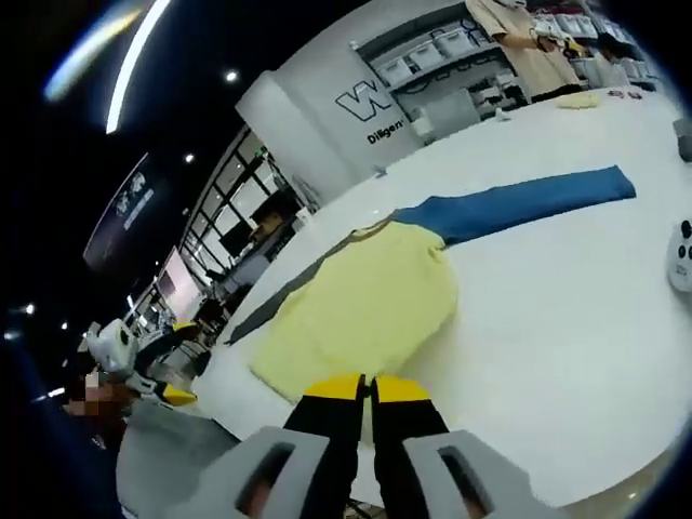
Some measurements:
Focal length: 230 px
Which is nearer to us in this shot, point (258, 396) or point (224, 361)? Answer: point (258, 396)
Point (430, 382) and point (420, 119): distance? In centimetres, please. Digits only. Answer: 216.2
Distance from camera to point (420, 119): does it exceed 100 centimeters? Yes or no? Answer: yes
